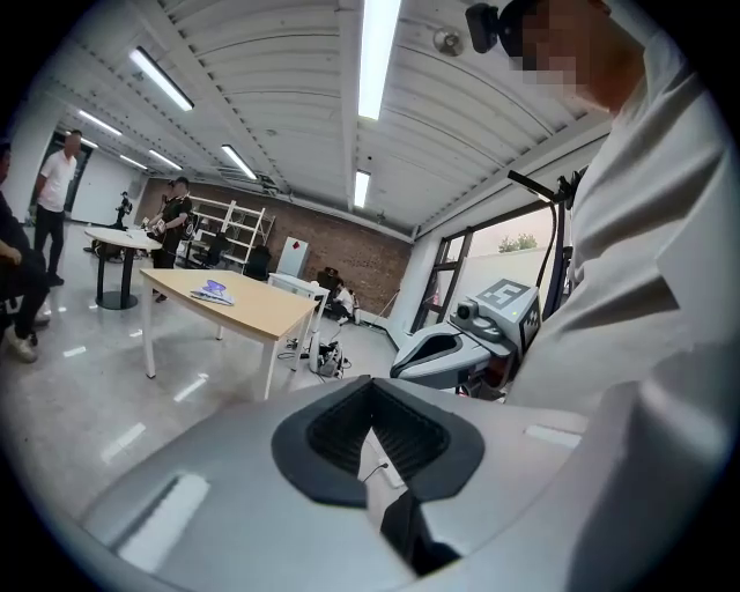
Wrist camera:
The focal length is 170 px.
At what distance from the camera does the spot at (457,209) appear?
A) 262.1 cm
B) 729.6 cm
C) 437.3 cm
A)

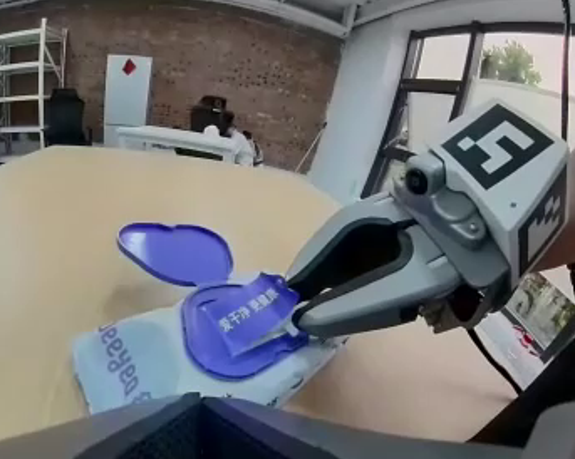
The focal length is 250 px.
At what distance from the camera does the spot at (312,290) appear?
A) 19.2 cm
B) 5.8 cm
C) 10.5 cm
A)

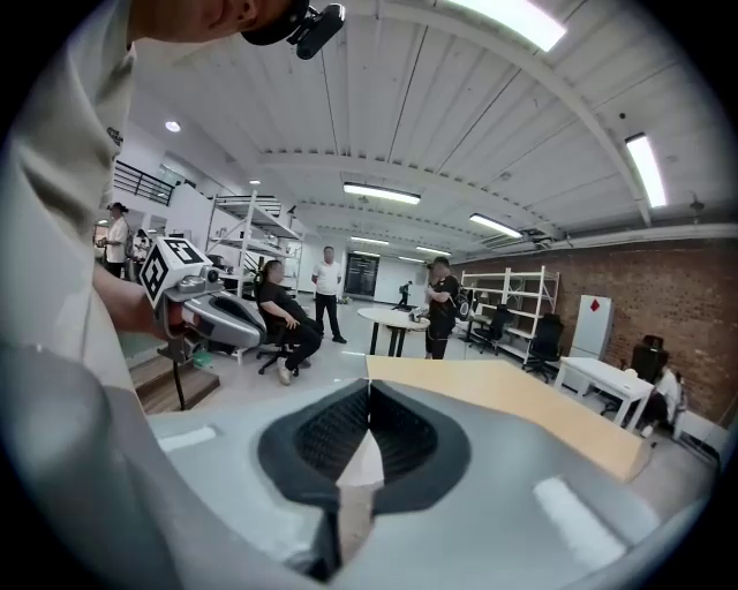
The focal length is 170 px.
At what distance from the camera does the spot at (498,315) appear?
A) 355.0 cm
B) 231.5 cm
A)

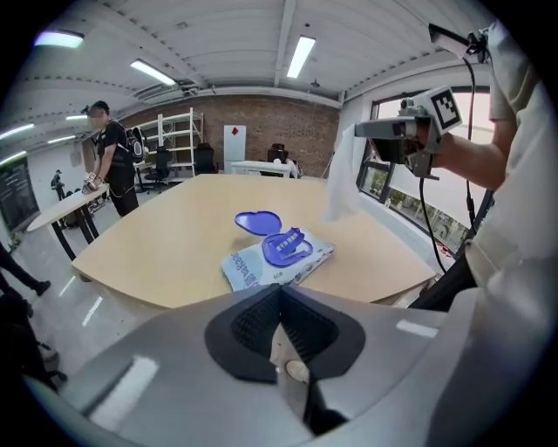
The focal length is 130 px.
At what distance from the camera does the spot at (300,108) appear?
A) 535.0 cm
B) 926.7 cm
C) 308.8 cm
C)

